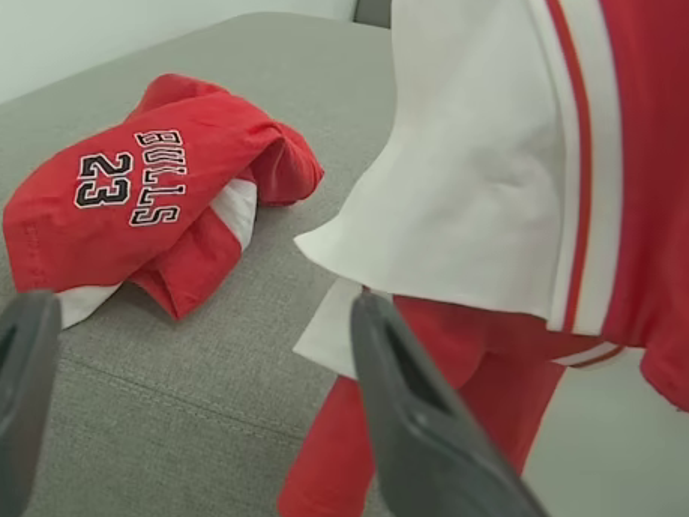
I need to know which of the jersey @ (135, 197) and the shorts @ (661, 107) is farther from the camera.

The jersey.

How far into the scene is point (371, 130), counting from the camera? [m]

0.752 metres.

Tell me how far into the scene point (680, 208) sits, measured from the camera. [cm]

22.6 centimetres.

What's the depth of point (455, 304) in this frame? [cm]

25.3 centimetres.

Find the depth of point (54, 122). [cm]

60.8 centimetres.

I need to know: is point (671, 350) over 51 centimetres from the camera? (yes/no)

No.

